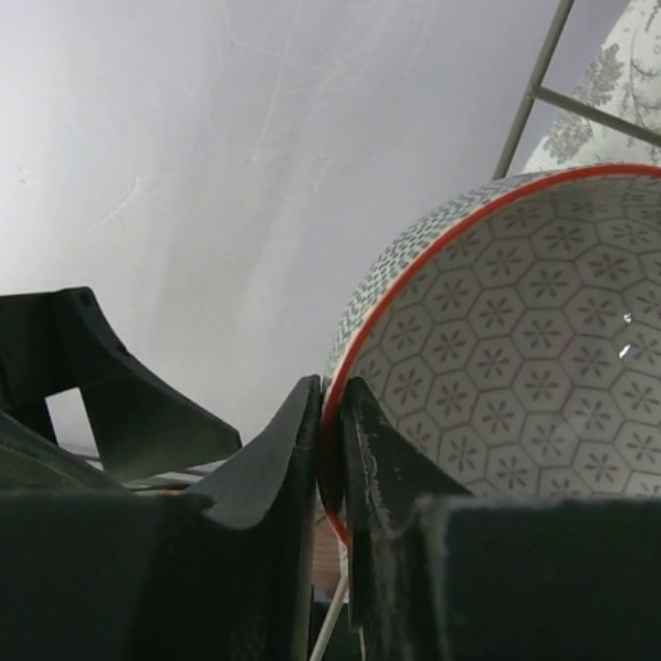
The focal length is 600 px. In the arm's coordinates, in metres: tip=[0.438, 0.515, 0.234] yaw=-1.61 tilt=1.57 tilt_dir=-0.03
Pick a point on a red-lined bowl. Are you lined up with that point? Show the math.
Red-lined bowl: pixel (556, 333)
Going straight down, the gripper lands at: (581, 431)
Gap right in the picture: about 0.012 m, ignoring height (the point only appears left of the landing spot because of the viewpoint)
Gap up in the picture: about 0.023 m
Picture right, in the arm's axes = (cos(yaw), sin(yaw)) = (cos(-1.61), sin(-1.61)) = (-0.039, -0.999)
Picture up, in the arm's axes = (-sin(yaw), cos(yaw)) = (0.999, -0.039)
Move = gap right * picture right + gap up * picture up = 0.012 * (-0.039, -0.999) + 0.023 * (0.999, -0.039) = (0.023, -0.013) m
Target = tip + move = (0.438, 0.515) + (0.023, -0.013) = (0.461, 0.502) m
Distance to move = sqrt(0.023^2 + (-0.013)^2) = 0.026 m
Lined up (within 0.02 m)? 0.026 >= 0.02, so no
